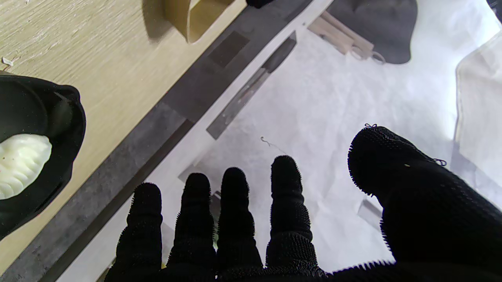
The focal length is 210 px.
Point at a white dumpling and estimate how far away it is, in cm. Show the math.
Pixel: (25, 149)
Edge pixels: (25, 134), (25, 187)
Size in the image = 187 - 134 = 53 px
Actual size ≈ 4.9 cm
Distance from the camera = focal length * actual size / size in the image = 210 * 4.9 / 53 = 19.4 cm
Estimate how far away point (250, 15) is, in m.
0.612
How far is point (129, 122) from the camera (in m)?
0.418
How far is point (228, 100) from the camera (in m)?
0.516
